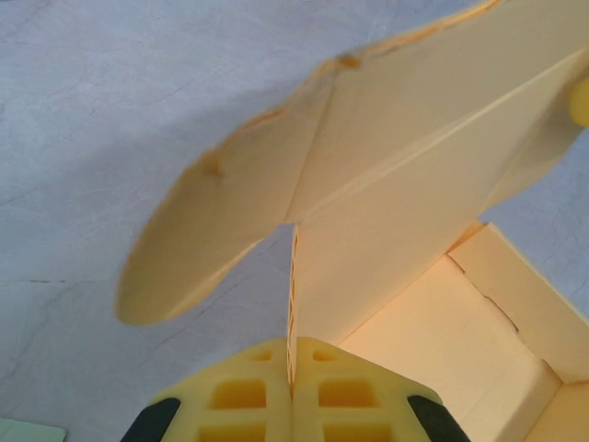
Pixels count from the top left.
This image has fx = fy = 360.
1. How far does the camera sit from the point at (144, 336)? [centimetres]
18.9 centimeters.
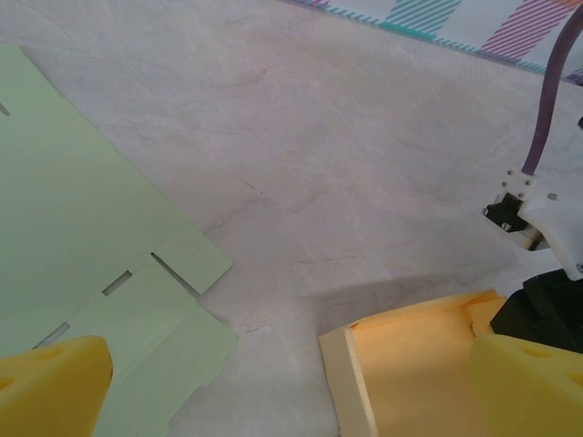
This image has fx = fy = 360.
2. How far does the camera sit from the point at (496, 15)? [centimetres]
50.3 centimeters.
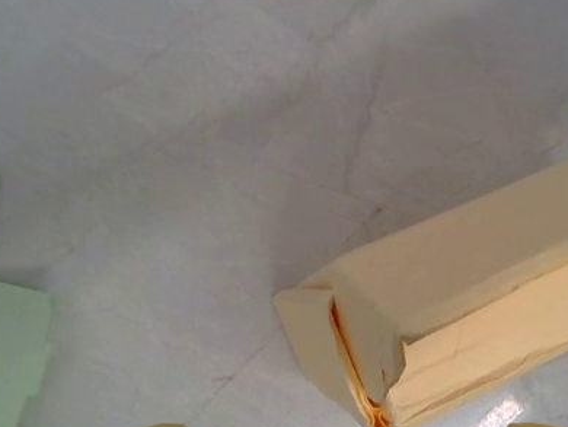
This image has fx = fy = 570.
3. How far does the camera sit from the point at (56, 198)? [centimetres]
23.6 centimeters.
